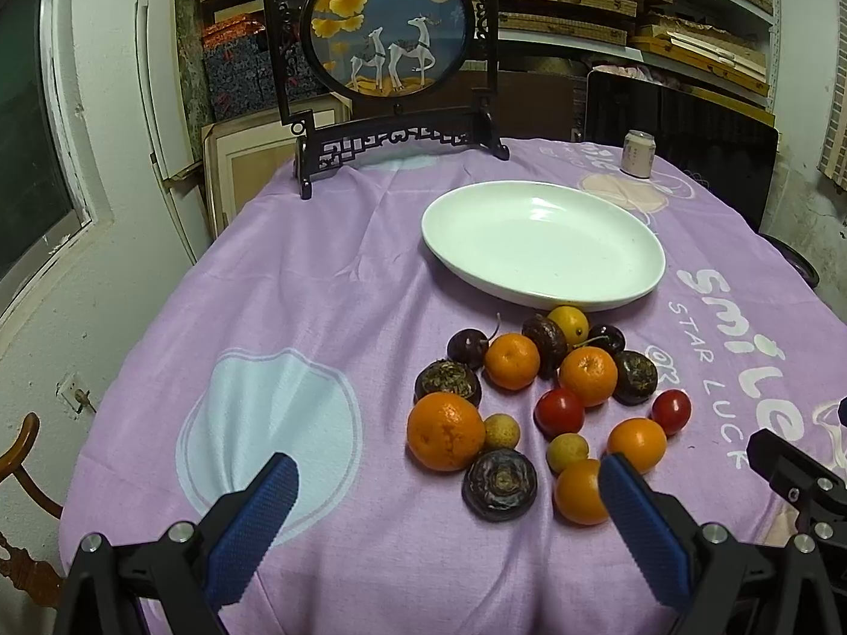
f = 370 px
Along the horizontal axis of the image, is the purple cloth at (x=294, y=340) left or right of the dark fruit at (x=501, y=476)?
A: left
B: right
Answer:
A: left
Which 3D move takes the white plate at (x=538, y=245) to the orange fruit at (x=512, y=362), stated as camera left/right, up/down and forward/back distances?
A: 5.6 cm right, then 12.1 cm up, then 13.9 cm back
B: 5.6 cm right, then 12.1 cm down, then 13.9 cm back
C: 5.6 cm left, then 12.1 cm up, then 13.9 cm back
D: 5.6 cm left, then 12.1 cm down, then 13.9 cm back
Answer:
D: 5.6 cm left, then 12.1 cm down, then 13.9 cm back
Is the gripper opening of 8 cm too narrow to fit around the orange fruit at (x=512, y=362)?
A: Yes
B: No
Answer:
B: No
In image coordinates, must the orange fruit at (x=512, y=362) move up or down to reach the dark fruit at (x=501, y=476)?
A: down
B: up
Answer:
A: down
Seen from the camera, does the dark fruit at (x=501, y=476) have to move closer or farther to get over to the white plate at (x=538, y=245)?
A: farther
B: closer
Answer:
A: farther
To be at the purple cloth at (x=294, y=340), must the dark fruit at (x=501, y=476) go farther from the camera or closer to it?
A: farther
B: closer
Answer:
A: farther
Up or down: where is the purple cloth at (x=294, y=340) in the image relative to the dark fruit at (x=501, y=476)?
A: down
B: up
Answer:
B: up
